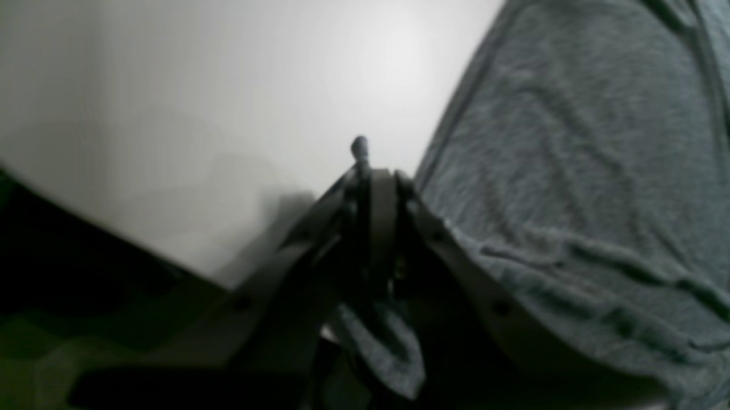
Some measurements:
the table seen at (228, 85) distance from lens = 128 millimeters.
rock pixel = Not found.
